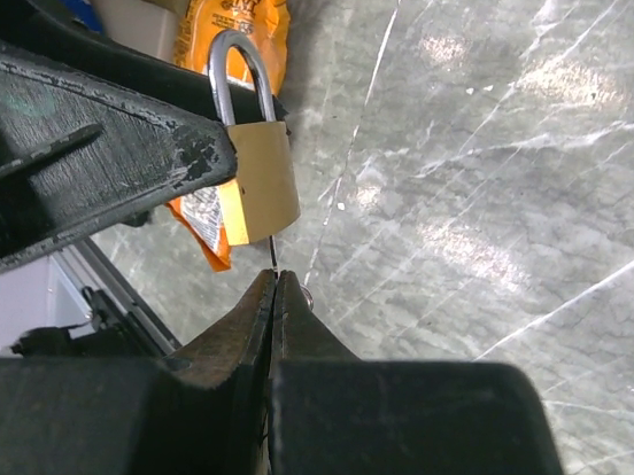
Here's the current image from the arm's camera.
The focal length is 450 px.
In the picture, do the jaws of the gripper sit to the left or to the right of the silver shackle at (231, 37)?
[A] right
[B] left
[A]
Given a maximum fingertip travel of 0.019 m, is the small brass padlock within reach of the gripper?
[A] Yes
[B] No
[B]
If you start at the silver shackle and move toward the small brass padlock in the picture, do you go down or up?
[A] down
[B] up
[A]
